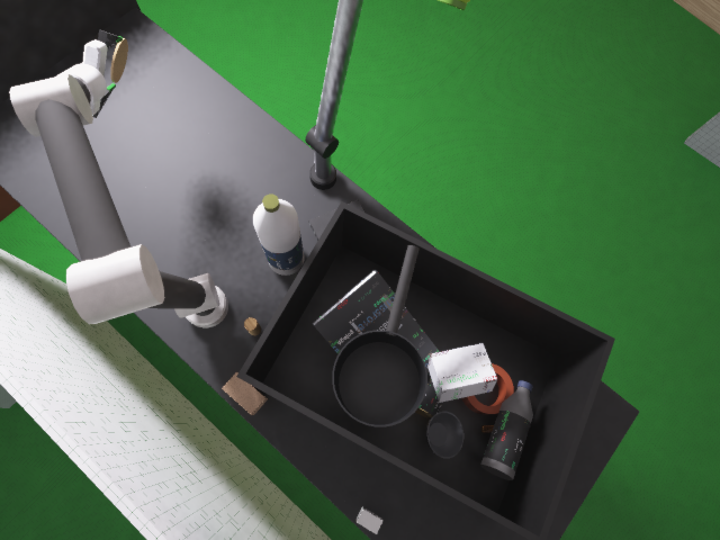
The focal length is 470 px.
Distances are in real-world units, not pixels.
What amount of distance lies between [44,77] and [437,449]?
138.3cm

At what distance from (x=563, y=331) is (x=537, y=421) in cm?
22.0

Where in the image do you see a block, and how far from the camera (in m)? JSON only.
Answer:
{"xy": [369, 520], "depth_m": 0.972}

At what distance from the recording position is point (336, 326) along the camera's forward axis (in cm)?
94.3

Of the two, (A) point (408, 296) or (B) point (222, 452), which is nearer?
(A) point (408, 296)

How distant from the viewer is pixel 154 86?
50.92 inches

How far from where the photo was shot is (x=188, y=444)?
135.2cm

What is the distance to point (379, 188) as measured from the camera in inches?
88.74

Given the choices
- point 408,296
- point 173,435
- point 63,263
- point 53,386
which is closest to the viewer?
point 53,386

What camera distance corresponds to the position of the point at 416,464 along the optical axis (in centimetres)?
103.0

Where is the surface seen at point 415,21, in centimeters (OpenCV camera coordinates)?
(30.2, -134.7, 258.0)

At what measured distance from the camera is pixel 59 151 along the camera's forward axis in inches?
25.38

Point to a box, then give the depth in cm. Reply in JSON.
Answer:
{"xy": [244, 394], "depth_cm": 101.9}

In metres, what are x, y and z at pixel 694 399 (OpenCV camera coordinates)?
(1.428, 0.554, 2.026)

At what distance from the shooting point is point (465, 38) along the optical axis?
8.408 feet

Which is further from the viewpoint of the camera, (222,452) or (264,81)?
(264,81)

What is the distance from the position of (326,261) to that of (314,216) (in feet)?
0.56

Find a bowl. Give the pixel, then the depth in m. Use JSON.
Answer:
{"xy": [444, 434], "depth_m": 1.016}

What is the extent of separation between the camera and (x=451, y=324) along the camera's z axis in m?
1.13

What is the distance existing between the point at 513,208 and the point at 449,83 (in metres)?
0.75
